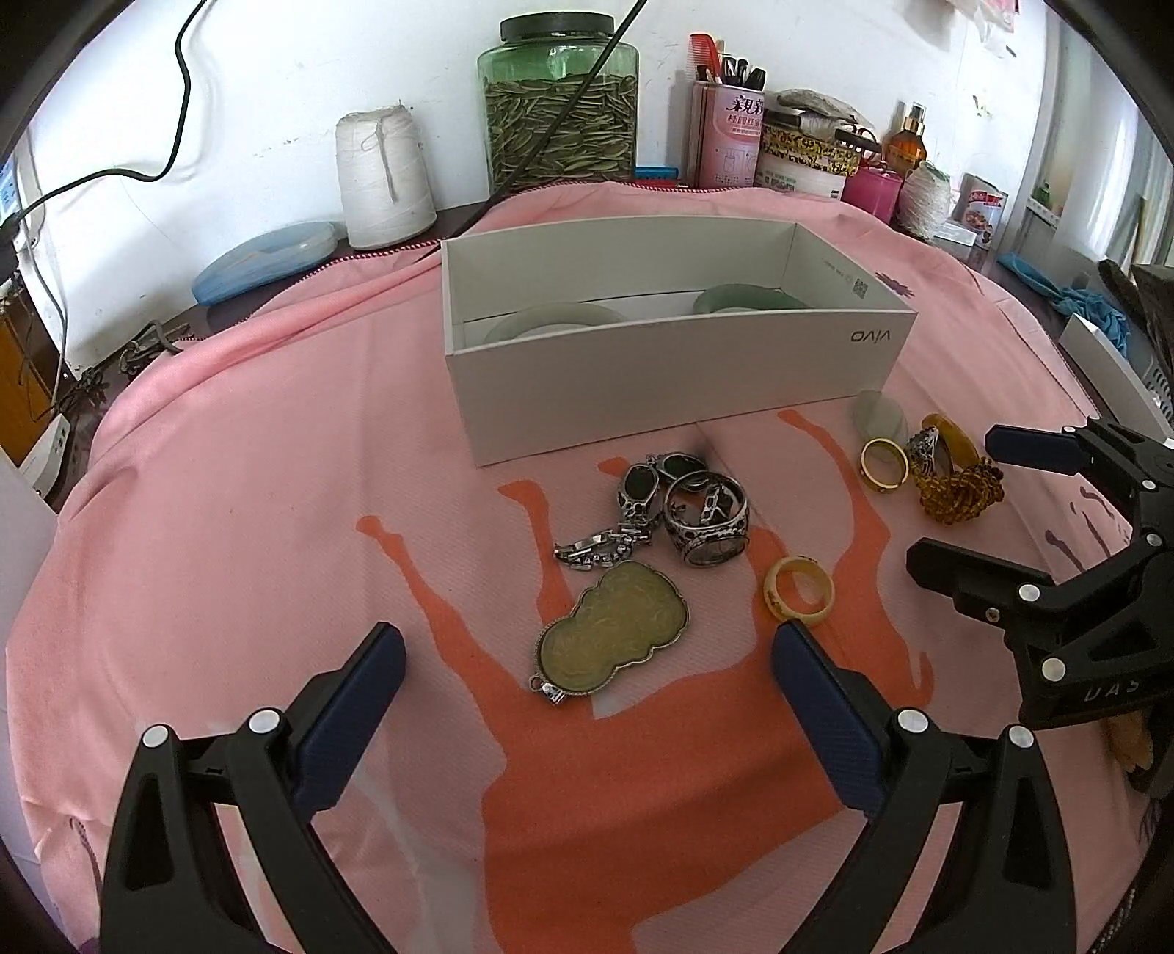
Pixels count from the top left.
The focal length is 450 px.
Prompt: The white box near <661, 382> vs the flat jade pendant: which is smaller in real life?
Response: the flat jade pendant

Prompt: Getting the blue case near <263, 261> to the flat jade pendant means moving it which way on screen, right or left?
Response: right

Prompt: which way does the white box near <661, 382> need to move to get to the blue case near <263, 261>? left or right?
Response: left

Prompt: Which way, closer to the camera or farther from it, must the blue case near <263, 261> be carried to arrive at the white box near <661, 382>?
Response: closer

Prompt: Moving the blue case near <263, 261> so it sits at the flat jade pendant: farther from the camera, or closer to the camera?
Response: closer

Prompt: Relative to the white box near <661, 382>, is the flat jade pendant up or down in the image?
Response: down

